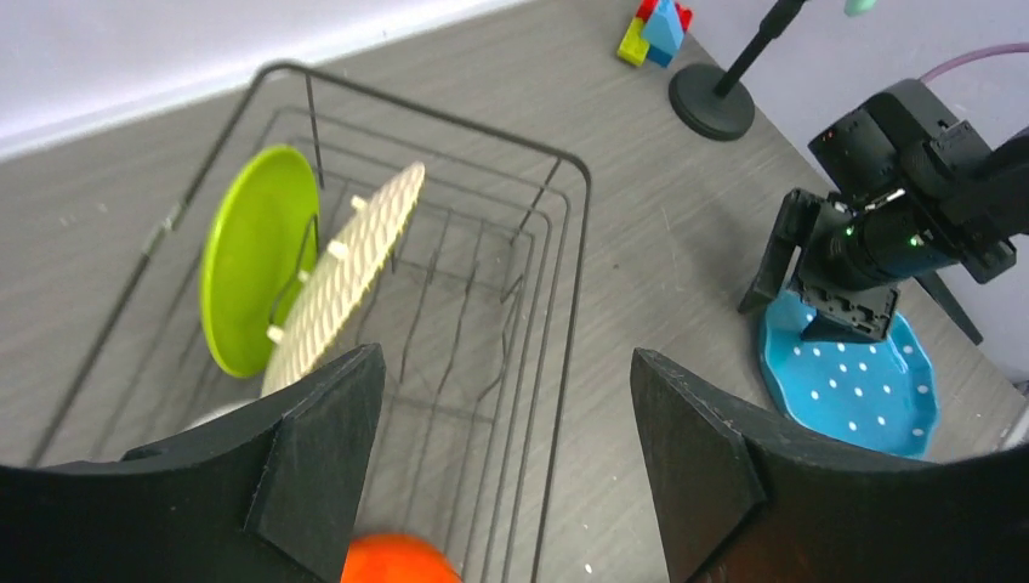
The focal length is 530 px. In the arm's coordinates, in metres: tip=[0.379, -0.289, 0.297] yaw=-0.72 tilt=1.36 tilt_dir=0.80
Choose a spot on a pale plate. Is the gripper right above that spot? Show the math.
Pale plate: at (352, 261)
Going straight down, the gripper lands at: (420, 485)
Error right in the picture ~ -0.057 m
Error up in the picture ~ 0.091 m
Picture right, in the arm's axes = (cos(yaw), sin(yaw)) = (cos(-0.72), sin(-0.72)) = (0.752, -0.659)
Picture up, in the arm's axes = (-sin(yaw), cos(yaw)) = (0.659, 0.752)
Move = error right * picture right + error up * picture up = -0.057 * (0.752, -0.659) + 0.091 * (0.659, 0.752) = (0.017, 0.106) m
New position = tip + move = (0.379, -0.289) + (0.017, 0.106) = (0.396, -0.183) m
Length of the move = sqrt(0.017**2 + 0.106**2) = 0.107 m
Lined up (within 0.02 m)? 0.107 >= 0.02, so no
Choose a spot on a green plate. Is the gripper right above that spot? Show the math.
Green plate: at (249, 261)
Going straight down, the gripper lands at: (420, 485)
Error right in the picture ~ -0.122 m
Error up in the picture ~ 0.111 m
Picture right, in the arm's axes = (cos(yaw), sin(yaw)) = (cos(-0.72), sin(-0.72)) = (0.752, -0.659)
Picture up, in the arm's axes = (-sin(yaw), cos(yaw)) = (0.659, 0.752)
Move = error right * picture right + error up * picture up = -0.122 * (0.752, -0.659) + 0.111 * (0.659, 0.752) = (-0.019, 0.164) m
New position = tip + move = (0.379, -0.289) + (-0.019, 0.164) = (0.360, -0.125) m
Length of the move = sqrt((-0.019)**2 + 0.164**2) = 0.165 m
Lined up (within 0.02 m)? 0.165 >= 0.02, so no
